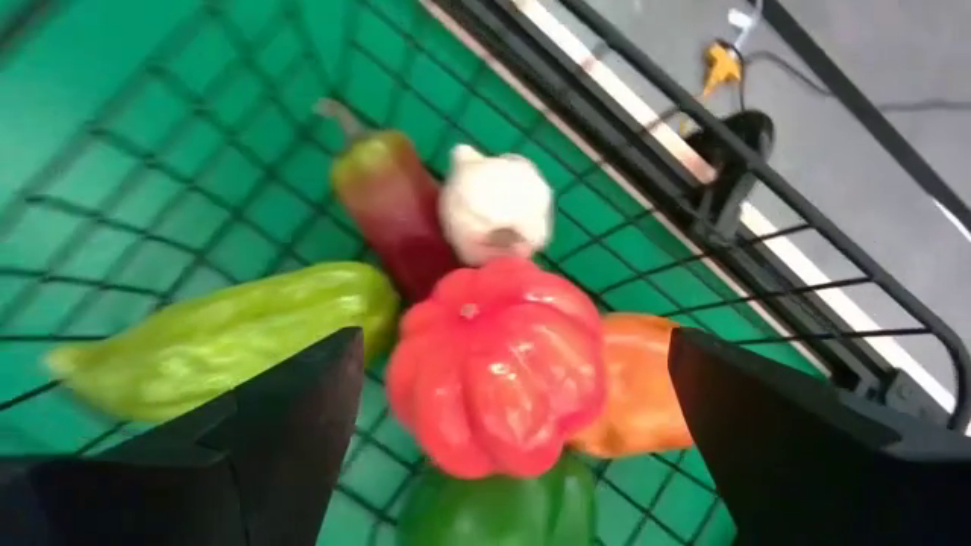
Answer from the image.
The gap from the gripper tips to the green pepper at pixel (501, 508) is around 11.3cm.
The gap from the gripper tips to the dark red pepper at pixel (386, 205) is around 12.3cm.
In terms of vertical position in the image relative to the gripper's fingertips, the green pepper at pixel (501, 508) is further down.
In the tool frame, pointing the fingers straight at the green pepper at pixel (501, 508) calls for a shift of 0.3cm to the left and 10.0cm down.
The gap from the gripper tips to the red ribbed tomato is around 3.9cm.
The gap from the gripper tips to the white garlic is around 9.7cm.
